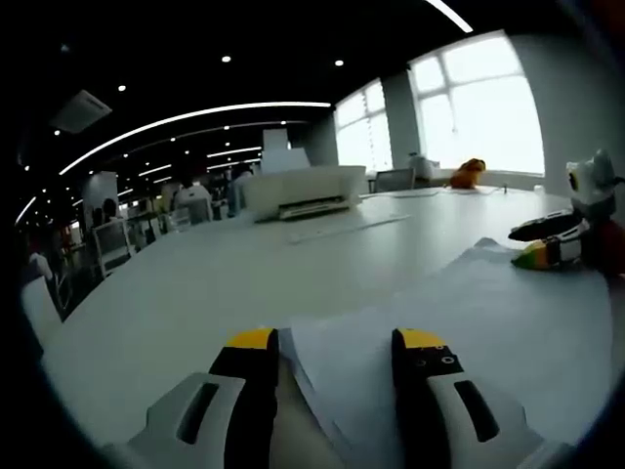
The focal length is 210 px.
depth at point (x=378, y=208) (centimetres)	64
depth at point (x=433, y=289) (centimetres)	16
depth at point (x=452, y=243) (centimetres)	27
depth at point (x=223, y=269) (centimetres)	27
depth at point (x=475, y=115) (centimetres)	168
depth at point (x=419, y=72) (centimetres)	209
